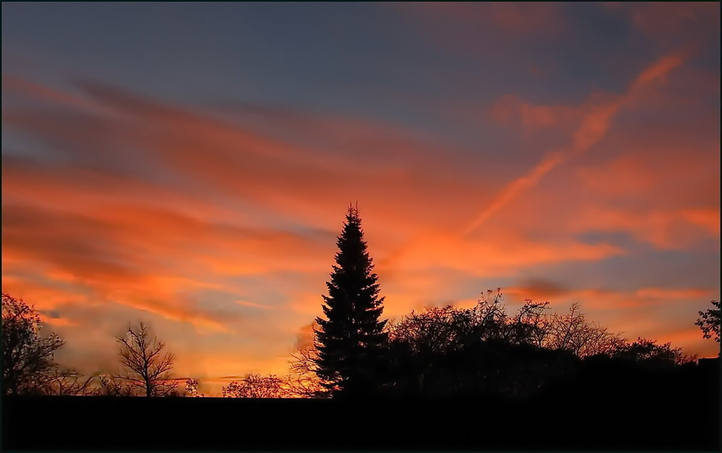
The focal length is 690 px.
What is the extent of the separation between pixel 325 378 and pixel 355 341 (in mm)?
4153

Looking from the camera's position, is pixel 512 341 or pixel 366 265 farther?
pixel 366 265

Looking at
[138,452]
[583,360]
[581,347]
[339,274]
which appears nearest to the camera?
[138,452]

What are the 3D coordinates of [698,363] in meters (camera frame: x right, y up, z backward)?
(17.85, -7.26, -36.69)

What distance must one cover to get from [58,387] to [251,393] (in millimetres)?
24098

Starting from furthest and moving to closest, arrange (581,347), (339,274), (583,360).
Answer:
(339,274)
(581,347)
(583,360)

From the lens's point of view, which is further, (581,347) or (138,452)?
(581,347)

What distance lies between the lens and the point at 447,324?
161 ft

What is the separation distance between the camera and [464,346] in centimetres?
4706

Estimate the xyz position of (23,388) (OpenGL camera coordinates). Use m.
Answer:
(-21.24, -10.19, -43.66)

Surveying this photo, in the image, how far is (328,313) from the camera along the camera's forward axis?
206ft

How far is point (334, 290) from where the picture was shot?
6366 cm

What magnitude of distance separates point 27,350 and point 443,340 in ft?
92.4

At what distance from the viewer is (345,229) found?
66.9 metres

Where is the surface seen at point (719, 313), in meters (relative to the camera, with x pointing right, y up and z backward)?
(30.25, -7.31, -58.53)

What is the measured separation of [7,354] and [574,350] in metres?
38.6

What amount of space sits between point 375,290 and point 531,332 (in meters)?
20.1

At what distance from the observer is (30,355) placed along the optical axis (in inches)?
1804

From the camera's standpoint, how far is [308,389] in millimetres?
61094

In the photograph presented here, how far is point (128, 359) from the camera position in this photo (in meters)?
59.9

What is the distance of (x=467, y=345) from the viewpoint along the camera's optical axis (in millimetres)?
46781

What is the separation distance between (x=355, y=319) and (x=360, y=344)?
88.9 inches

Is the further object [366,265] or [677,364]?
[366,265]
